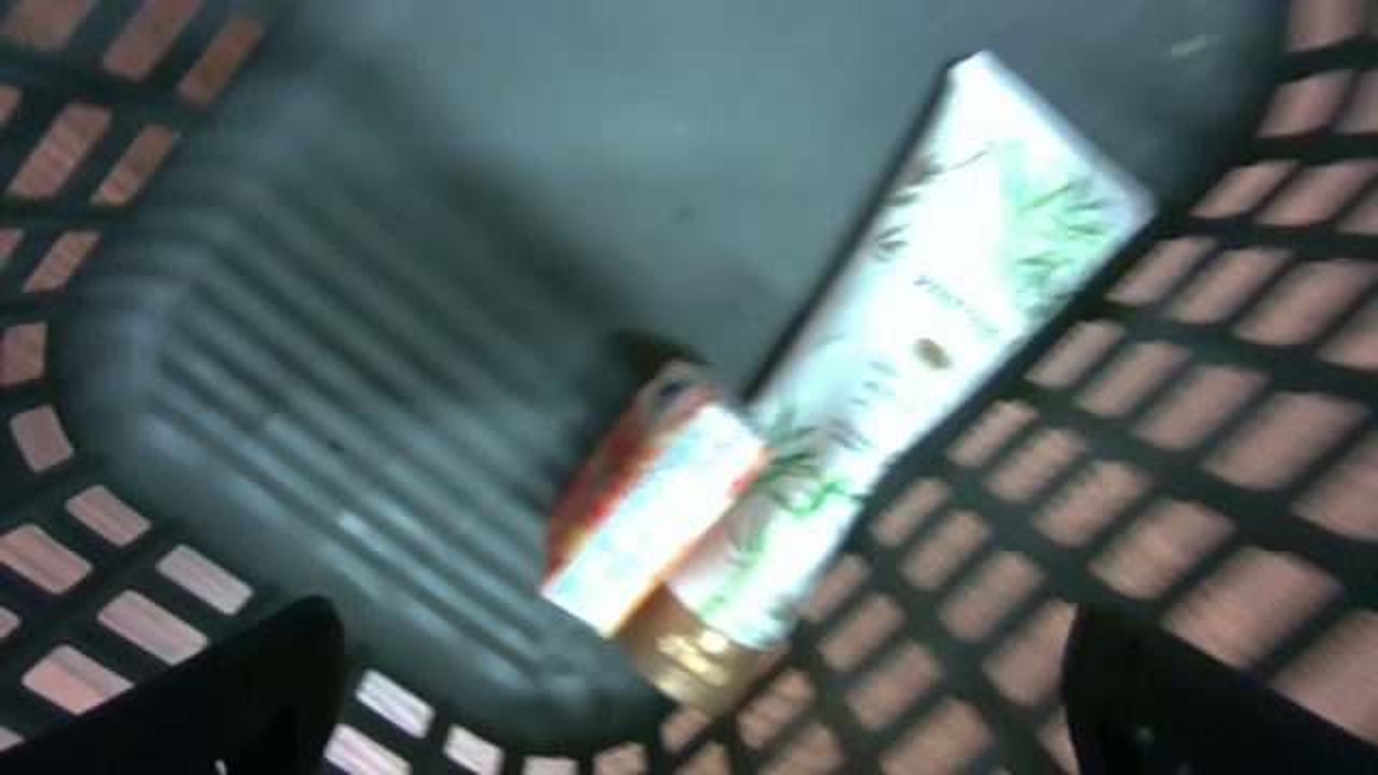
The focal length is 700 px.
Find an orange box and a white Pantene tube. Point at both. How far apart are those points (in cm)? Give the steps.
Orange box: pixel (681, 453), depth ≈ 18.7 cm
White Pantene tube: pixel (1013, 212), depth ≈ 21.2 cm
Difference across the image ≈ 12.3 cm
Depth difference = 21.2 - 18.7 = 2.5 cm
Total distance = √(difference across the image² + depth difference²) = √(12.3² + 2.5²) = 12.6 cm
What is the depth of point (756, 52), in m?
0.21
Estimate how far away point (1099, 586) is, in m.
0.17
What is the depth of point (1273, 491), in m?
0.15
